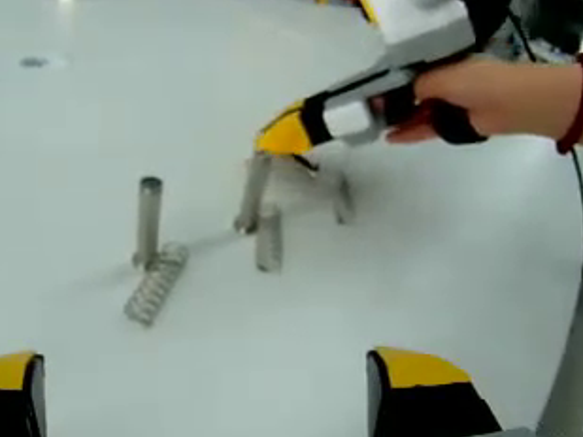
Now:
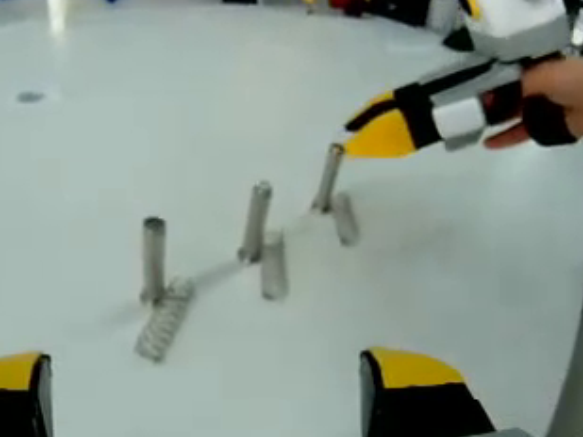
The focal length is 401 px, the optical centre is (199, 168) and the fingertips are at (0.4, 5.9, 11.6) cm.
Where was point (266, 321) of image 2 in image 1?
[260, 292]
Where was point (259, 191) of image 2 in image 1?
[258, 163]
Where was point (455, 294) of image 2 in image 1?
[448, 283]
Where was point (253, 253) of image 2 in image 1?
[249, 224]
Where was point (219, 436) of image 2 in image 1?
[208, 406]
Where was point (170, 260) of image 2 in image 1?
[165, 224]
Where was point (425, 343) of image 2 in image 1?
[418, 329]
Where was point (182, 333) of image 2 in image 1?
[174, 297]
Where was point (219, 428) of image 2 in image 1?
[208, 398]
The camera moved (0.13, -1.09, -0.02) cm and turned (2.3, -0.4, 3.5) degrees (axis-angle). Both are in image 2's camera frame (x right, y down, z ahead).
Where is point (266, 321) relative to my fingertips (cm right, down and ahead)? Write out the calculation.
Same point in image 1: (260, 292)
Lens distortion: too large to triangulate
Depth ≈ 22.0 cm
Right of the camera ≈ 4.0 cm
Down from the camera ≈ 8.9 cm
From the fingertips = (right, down, depth) - fingertips = (4.0, 8.9, 22.0) - (0.4, 5.9, 11.6) = (3.6, 3.0, 10.4) cm
Would the fingertips close on that exact spot? no
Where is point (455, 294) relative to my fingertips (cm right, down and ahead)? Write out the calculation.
Same point in image 1: (448, 283)
Lens distortion: too large to triangulate
Depth ≈ 23.6 cm
Right of the camera ≈ 18.5 cm
Down from the camera ≈ 9.1 cm
From the fingertips = (right, down, depth) - fingertips = (18.5, 9.1, 23.6) - (0.4, 5.9, 11.6) = (18.1, 3.2, 12.0) cm
Would the fingertips close on that exact spot? no
